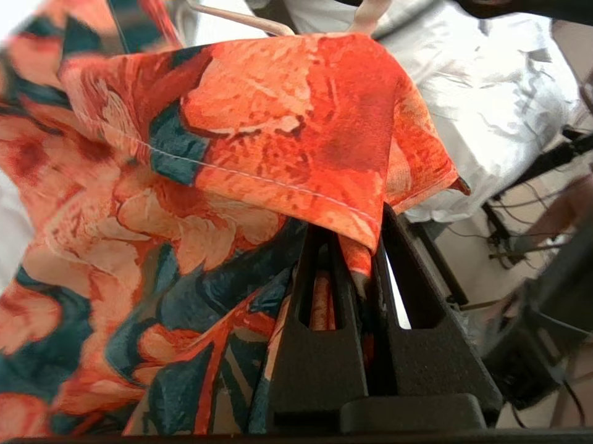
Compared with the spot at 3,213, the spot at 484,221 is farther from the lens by 140.1 centimeters.
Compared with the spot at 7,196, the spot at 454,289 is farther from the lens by 107.7 centimeters.
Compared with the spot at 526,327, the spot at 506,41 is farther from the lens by 74.0 centimeters.
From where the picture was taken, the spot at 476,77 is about 102.1 centimeters away.
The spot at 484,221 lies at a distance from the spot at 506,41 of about 85.9 centimeters.
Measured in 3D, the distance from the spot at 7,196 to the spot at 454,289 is 139.2 centimeters.
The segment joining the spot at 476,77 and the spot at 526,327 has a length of 83.9 centimeters.
